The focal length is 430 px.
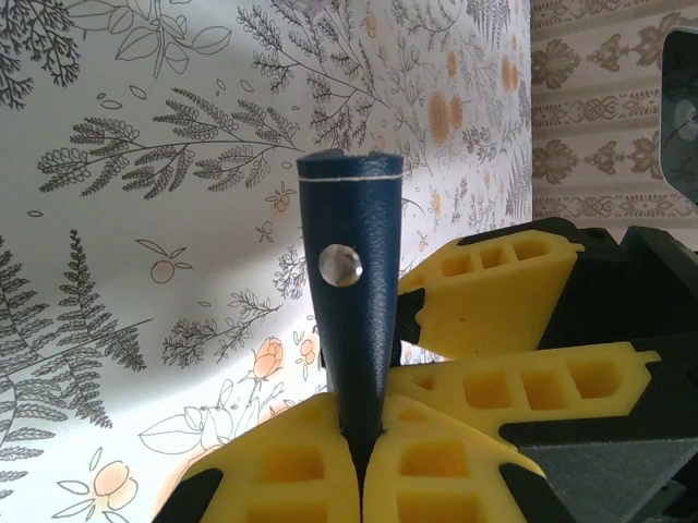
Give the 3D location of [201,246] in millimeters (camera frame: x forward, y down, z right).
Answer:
(157, -6, -56)

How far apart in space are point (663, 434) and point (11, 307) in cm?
15.2

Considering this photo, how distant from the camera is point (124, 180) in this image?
13.2cm

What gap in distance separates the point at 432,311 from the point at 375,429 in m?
0.072

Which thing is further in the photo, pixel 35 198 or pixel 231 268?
pixel 231 268

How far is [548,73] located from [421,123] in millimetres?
434

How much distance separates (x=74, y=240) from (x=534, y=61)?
682 millimetres

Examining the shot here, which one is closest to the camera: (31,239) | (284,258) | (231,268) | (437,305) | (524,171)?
(31,239)

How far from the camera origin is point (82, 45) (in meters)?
0.120

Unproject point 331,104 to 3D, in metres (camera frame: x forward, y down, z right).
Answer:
(0.217, -0.081, -0.011)

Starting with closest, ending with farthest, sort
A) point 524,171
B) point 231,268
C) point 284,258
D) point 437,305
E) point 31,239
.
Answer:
point 31,239, point 437,305, point 231,268, point 284,258, point 524,171

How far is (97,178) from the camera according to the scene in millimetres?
125

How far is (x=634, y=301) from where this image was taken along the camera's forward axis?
13.2 centimetres

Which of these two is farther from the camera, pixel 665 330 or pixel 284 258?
pixel 284 258

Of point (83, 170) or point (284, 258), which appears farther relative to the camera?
point (284, 258)

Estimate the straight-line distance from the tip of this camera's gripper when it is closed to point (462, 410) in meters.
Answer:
0.023

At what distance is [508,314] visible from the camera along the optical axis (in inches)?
5.54

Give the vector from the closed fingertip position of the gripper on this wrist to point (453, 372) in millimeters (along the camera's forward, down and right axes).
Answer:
(10, -7, 23)

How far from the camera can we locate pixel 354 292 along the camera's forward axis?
6.5 centimetres

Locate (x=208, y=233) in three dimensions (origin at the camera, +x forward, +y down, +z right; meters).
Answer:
(0.159, -0.011, -0.054)

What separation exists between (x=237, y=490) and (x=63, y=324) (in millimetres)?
92

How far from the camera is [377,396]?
71 mm

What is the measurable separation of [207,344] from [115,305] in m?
0.040

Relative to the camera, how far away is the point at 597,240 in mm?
137

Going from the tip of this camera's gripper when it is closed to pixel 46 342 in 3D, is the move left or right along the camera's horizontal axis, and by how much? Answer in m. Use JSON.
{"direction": "left", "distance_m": 0.087}

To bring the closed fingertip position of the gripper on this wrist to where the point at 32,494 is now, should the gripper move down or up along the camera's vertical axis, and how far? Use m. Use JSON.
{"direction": "down", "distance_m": 0.029}

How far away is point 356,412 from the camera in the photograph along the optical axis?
71 mm
